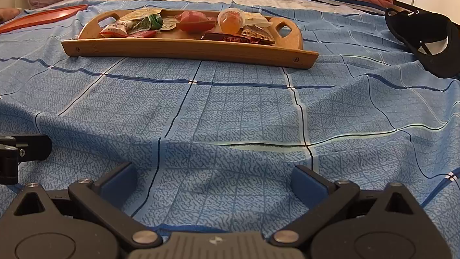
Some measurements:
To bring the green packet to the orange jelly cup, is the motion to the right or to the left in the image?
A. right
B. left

A

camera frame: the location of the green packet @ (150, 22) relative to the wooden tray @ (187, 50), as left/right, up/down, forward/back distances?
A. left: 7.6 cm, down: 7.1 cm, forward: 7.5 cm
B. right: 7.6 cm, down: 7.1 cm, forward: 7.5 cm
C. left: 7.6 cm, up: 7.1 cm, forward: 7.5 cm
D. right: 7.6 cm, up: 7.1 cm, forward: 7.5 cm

C

